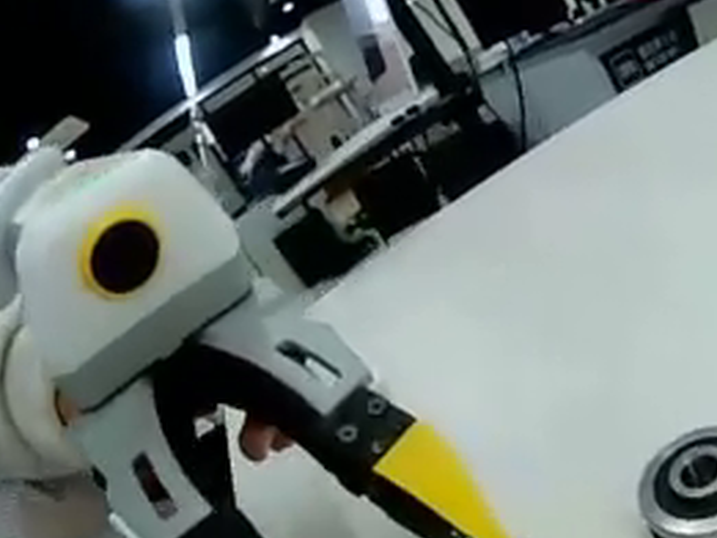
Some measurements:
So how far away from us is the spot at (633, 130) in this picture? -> Approx. 53.0 cm
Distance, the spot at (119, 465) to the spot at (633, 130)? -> Approx. 54.5 cm
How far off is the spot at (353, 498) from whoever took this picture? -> Approx. 27.1 cm
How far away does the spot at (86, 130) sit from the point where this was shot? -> Approx. 460.9 cm
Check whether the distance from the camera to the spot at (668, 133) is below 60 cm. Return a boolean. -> True
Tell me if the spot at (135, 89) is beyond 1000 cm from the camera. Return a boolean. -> False
